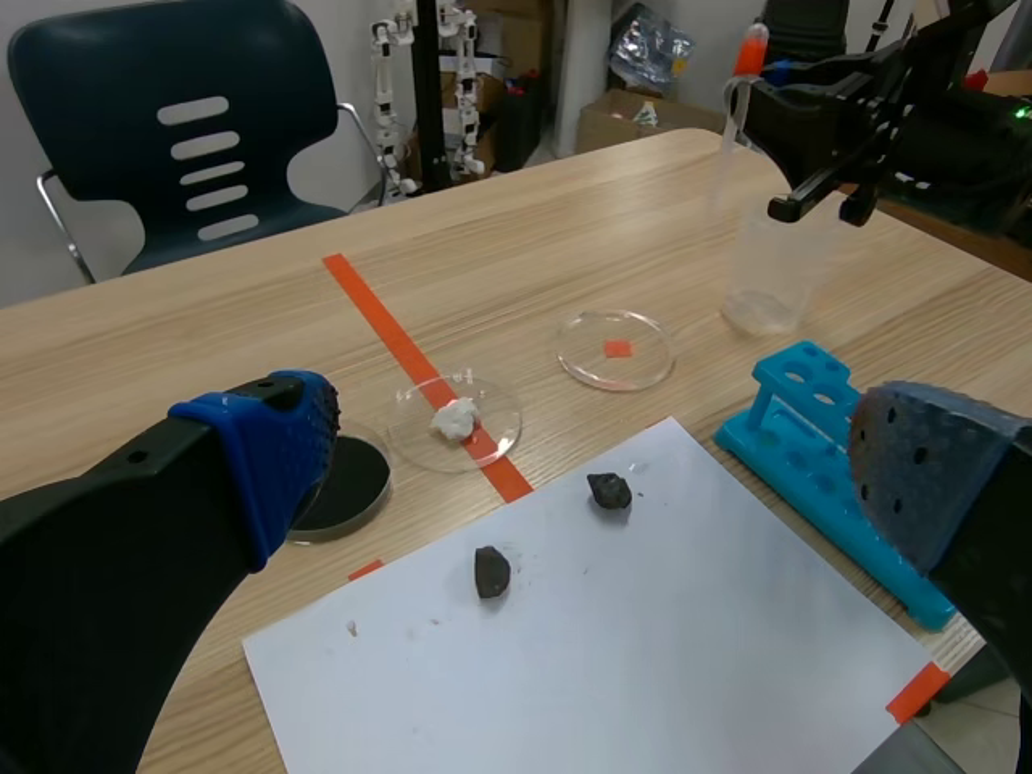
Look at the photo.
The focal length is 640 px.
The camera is 32.6 centimetres above the table.
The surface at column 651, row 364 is 0.0 centimetres above the table.
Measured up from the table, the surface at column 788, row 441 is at 2.0 centimetres.
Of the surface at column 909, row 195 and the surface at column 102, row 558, the surface at column 909, row 195 is lower.
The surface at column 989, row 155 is 21.7 centimetres above the table.
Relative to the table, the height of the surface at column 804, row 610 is 0.0 centimetres.
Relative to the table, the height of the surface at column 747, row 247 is 7.1 centimetres.
